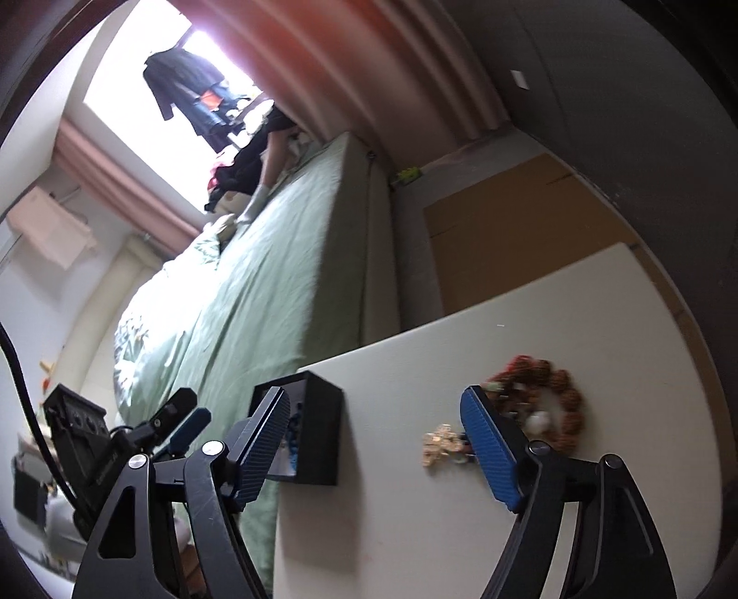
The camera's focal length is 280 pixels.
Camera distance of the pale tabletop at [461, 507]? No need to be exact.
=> Somewhere near 18 centimetres.
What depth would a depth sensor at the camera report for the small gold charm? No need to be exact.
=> 21 centimetres, roughly.
